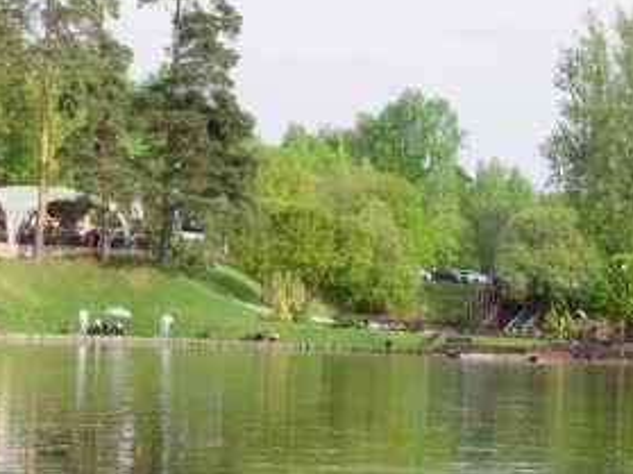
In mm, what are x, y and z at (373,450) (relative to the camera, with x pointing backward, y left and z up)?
(-29298, -1035, -3901)

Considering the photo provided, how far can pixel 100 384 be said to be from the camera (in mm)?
44826

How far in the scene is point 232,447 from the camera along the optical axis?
94.3 feet

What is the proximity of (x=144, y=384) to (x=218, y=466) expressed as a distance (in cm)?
2022

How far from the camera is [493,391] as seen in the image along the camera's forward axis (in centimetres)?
4975

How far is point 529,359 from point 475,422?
4216cm

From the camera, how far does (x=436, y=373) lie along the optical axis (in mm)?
60255

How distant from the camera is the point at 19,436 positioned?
2929 cm

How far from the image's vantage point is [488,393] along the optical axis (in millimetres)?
48335

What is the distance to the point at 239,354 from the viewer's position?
69841 millimetres

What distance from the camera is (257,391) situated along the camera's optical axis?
44406 millimetres

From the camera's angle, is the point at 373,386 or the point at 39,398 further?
the point at 373,386

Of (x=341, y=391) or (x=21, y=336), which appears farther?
(x=21, y=336)

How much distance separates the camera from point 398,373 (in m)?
58.8

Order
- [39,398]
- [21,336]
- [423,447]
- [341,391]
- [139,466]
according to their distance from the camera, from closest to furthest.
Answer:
[139,466]
[423,447]
[39,398]
[341,391]
[21,336]

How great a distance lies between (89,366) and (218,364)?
258 inches

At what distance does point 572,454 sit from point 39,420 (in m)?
10.7

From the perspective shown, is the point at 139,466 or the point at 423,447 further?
the point at 423,447

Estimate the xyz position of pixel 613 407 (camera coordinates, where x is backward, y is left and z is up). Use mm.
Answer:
(-43923, -8228, -4725)

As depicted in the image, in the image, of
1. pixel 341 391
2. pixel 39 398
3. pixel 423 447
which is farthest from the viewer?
pixel 341 391

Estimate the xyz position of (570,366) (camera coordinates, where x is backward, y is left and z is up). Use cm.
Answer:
(-7442, -1189, -607)

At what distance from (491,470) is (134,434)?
24.5 ft

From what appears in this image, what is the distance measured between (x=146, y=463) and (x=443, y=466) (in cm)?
497
